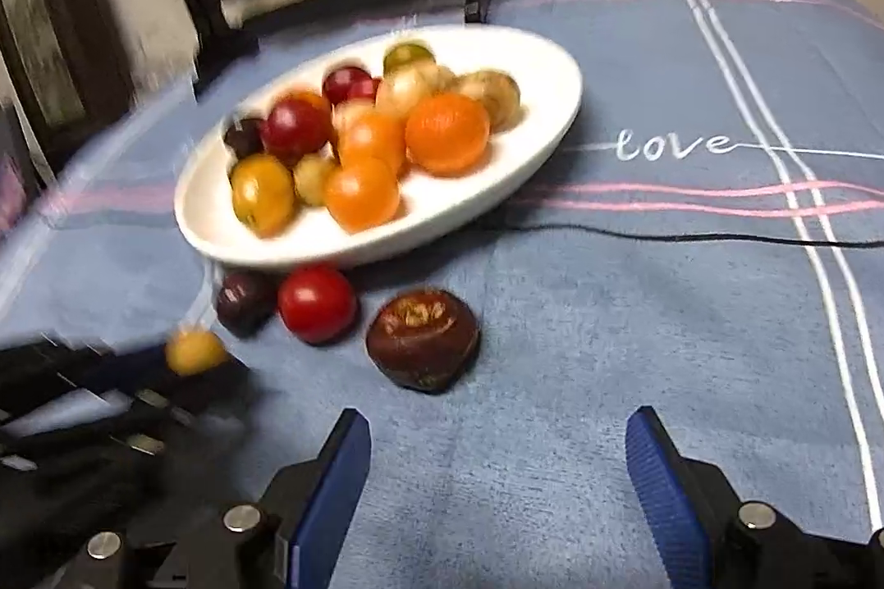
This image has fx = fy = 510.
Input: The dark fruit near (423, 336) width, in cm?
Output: Just about 4.0 cm.
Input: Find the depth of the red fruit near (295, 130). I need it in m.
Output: I'd say 0.251 m.
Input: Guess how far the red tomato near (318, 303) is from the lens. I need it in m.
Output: Close to 0.196 m.
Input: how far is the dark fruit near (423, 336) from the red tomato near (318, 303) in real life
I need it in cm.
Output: ~5.3 cm
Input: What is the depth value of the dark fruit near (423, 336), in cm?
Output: It's about 17.5 cm away.
